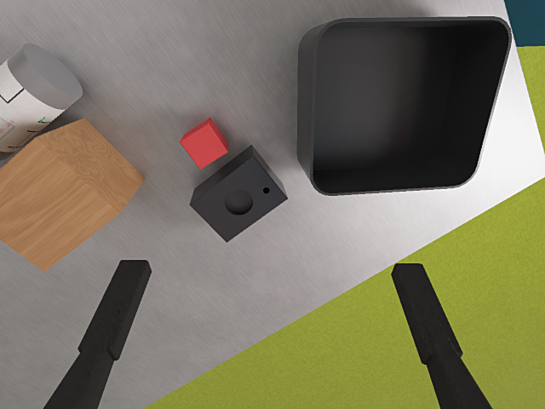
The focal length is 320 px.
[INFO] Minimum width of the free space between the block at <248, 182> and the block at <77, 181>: 4.4 centimetres
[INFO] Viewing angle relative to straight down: 26°
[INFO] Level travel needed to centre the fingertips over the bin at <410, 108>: 11.4 centimetres
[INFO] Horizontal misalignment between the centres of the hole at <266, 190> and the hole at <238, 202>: 2.5 centimetres
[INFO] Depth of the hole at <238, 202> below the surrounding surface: 0.7 centimetres
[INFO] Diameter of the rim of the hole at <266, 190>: 0.6 centimetres
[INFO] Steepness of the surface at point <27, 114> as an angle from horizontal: 36°
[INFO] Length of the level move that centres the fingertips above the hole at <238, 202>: 4.5 centimetres
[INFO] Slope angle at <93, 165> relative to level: 90°
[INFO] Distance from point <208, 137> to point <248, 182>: 4.8 centimetres
